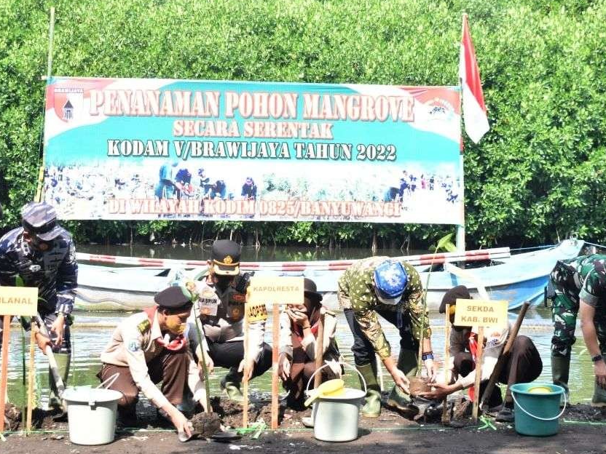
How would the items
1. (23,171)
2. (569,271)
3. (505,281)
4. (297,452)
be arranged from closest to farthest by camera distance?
(297,452) < (569,271) < (505,281) < (23,171)

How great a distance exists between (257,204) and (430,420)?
8.66m

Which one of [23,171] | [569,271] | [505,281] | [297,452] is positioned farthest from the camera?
[23,171]

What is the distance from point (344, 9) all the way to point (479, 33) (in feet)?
11.7

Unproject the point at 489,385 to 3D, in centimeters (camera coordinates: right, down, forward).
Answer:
(140, 119, 771)

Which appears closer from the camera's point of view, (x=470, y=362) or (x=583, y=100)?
(x=470, y=362)

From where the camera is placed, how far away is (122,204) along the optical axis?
51.7 feet

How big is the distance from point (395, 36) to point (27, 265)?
1886cm

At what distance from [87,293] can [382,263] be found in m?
8.06

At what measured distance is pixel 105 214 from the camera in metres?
15.7

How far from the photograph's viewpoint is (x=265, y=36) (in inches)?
959

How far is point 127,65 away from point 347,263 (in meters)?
11.1

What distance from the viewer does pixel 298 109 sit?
51.9 feet

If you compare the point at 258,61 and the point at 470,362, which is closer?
the point at 470,362

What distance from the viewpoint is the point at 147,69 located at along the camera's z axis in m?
23.7

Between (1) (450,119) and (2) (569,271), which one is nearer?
(2) (569,271)

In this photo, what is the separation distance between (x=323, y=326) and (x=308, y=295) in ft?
0.92

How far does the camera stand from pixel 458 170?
15.7m

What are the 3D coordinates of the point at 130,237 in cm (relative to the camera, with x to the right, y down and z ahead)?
(-428, 26, 2520)

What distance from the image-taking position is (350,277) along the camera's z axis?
7.70 meters

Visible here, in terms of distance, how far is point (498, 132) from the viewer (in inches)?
943

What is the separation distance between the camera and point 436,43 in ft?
80.4

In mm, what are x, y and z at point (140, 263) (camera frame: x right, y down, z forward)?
(-2438, 542, 15341)
